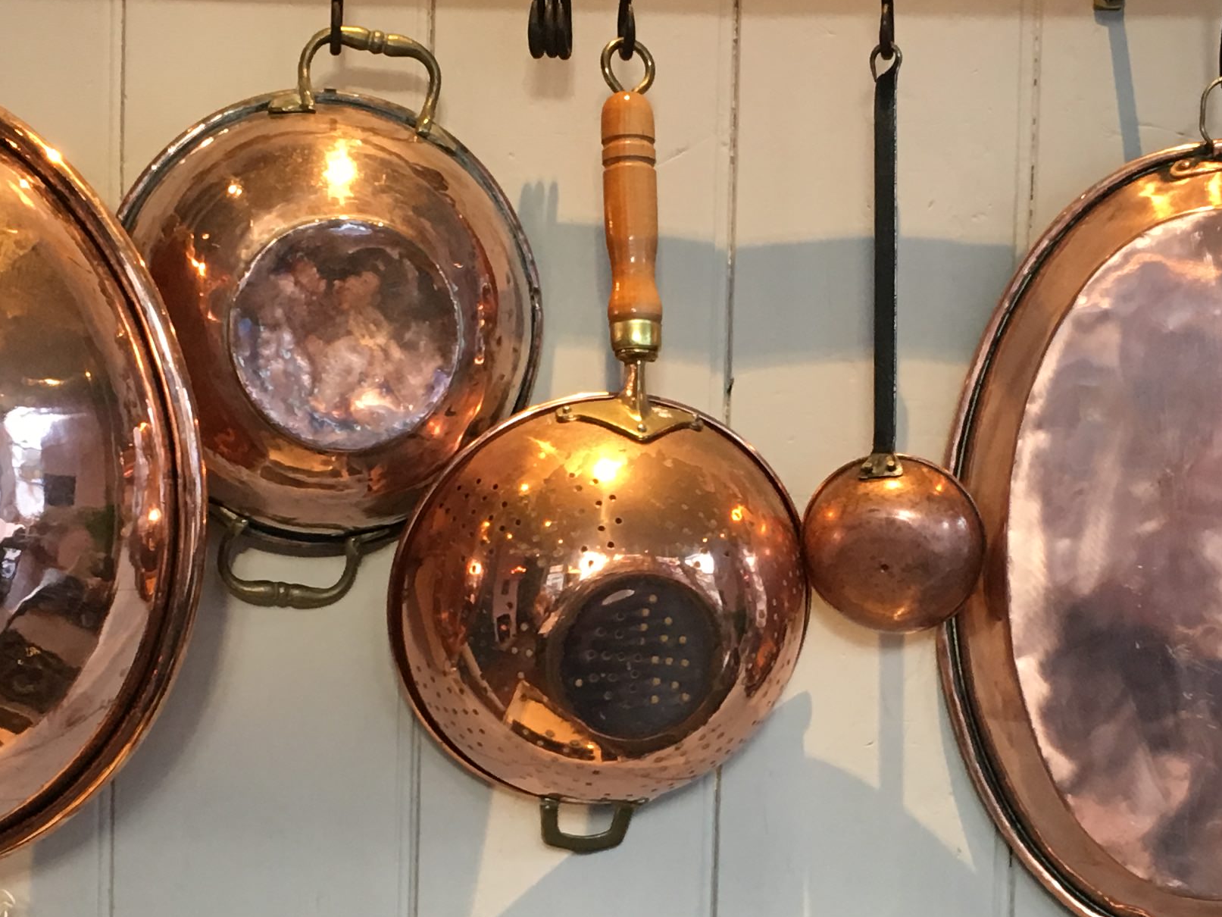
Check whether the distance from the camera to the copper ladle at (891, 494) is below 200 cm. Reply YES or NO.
YES

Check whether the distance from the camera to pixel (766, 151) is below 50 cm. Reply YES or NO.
NO

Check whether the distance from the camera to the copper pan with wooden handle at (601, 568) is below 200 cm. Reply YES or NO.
YES

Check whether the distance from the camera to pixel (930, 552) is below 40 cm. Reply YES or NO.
NO

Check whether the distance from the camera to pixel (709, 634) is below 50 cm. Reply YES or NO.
NO

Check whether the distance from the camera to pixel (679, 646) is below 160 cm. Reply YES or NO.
YES

